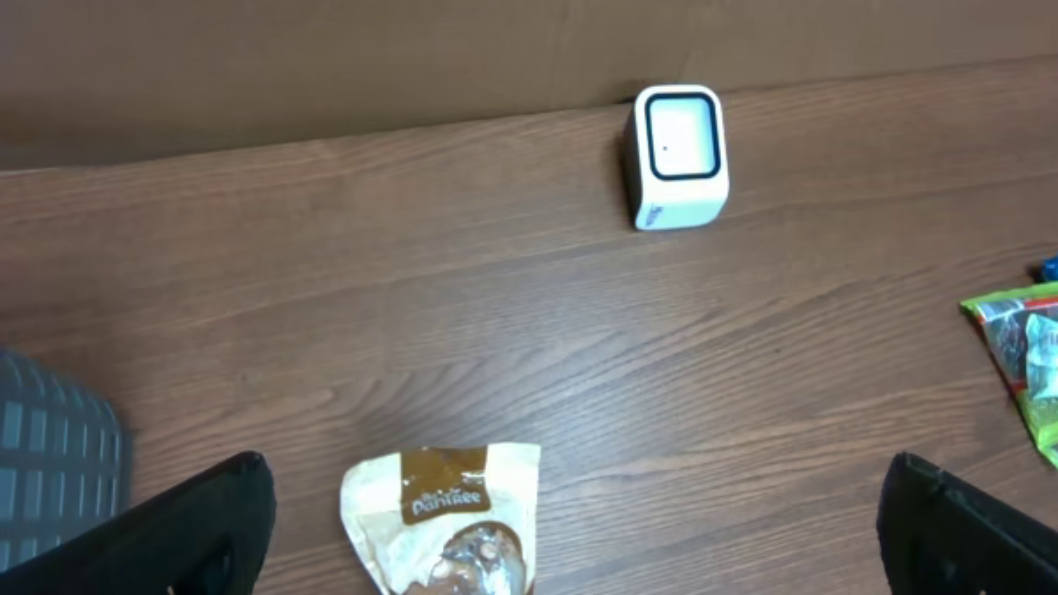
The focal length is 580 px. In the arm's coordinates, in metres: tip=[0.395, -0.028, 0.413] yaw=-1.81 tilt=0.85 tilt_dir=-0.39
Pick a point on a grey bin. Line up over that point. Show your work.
Grey bin: at (64, 438)
Going straight down, the gripper lands at: (484, 506)
Error right in the picture ≈ -0.270 m
Error up in the picture ≈ 0.035 m
Picture right, in the arm's axes = (cos(yaw), sin(yaw)) = (cos(-1.81), sin(-1.81)) = (-0.237, -0.972)
Picture up, in the arm's axes = (-sin(yaw), cos(yaw)) = (0.972, -0.237)
Move = error right × picture right + error up × picture up = -0.270 × (-0.237, -0.972) + 0.035 × (0.972, -0.237) = (0.098, 0.254) m
Goal = tip + move = (0.395, -0.028) + (0.098, 0.254) = (0.493, 0.226) m
Length of the move = √(0.098² + 0.254²) = 0.272 m
Lined up already (within 0.02 m)? 0.272 ≥ 0.02, so no
